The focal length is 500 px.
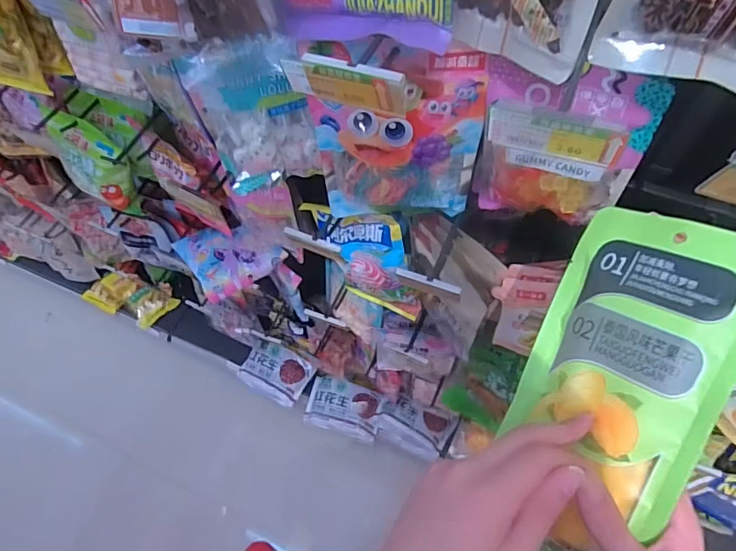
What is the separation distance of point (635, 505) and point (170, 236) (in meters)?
0.993

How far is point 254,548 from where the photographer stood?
135.5 centimetres

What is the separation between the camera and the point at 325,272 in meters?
1.076

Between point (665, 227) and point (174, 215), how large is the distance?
38.65 inches

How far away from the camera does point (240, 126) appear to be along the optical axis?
1.888 ft

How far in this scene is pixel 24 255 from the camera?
165.6 cm

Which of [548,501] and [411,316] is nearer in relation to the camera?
[548,501]

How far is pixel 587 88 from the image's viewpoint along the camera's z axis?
1.340ft

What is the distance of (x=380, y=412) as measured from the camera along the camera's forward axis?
1342 mm

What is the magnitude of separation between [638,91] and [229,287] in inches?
26.99

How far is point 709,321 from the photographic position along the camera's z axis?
0.297 metres

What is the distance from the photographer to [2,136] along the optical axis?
3.352 feet

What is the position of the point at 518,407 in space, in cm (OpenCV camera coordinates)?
(11.5, 10.1, 37.8)

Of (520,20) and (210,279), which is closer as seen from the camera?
(520,20)

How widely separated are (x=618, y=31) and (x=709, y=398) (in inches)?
10.57

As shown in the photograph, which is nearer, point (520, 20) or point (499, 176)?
point (520, 20)

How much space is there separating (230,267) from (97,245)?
0.541 meters

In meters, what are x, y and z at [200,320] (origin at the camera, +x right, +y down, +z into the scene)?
(-0.527, 0.141, 1.558)

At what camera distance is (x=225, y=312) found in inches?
50.89

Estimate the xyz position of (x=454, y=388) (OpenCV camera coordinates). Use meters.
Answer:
(0.170, 0.223, 0.979)

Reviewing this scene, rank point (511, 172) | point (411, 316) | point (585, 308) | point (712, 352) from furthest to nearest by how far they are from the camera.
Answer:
point (411, 316) > point (511, 172) > point (585, 308) > point (712, 352)

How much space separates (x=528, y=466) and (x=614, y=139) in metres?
0.209

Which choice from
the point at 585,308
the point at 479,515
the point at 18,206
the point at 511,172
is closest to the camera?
the point at 479,515
